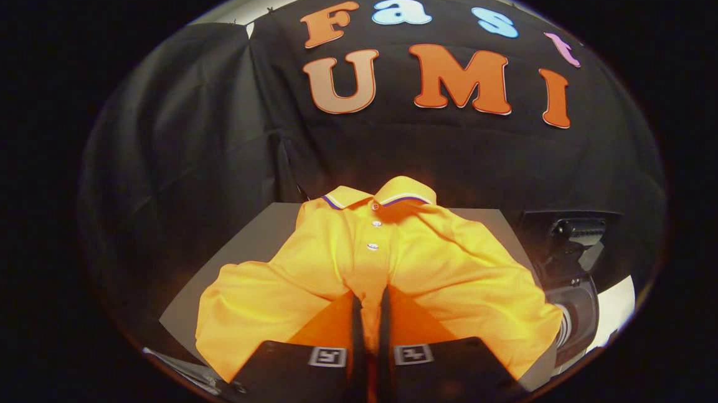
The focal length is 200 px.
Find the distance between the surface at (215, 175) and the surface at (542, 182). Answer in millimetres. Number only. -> 1363
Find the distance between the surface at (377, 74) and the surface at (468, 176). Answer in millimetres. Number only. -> 588
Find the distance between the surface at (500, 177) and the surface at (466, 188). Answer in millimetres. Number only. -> 166
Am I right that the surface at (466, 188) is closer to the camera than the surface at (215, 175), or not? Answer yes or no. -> No
